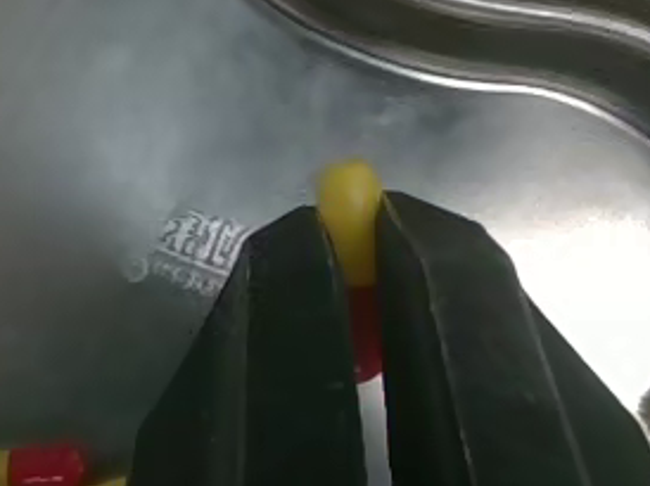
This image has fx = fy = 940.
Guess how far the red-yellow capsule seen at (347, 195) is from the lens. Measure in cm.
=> 9.6 centimetres.
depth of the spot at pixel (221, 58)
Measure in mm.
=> 154 millimetres.
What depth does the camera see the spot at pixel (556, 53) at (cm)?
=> 14.4 centimetres.
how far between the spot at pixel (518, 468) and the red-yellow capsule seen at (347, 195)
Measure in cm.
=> 4.0 centimetres.
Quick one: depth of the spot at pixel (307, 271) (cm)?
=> 8.2 centimetres.
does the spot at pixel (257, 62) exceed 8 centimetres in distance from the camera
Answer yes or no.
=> Yes.
